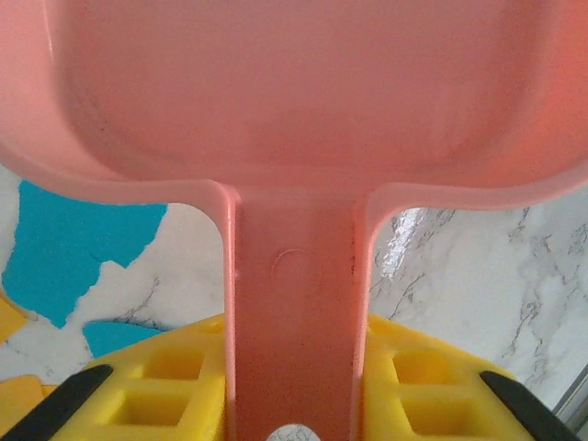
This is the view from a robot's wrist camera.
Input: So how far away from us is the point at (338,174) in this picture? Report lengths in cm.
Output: 9
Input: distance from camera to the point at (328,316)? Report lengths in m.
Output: 0.06
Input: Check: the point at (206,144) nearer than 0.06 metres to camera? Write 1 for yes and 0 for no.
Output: 0
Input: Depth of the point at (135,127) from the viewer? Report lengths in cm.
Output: 9
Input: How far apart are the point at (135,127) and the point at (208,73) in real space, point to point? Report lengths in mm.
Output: 24
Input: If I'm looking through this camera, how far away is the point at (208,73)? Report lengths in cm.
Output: 9
